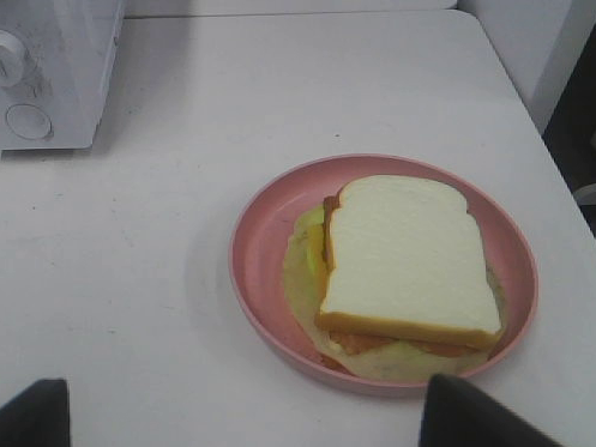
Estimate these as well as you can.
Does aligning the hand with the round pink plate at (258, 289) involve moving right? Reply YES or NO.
YES

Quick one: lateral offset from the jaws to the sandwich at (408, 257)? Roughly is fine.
Just about 0.11m to the right.

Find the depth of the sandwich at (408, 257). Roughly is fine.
Close to 0.39m.

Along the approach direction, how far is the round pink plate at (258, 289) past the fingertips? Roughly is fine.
0.29m more.

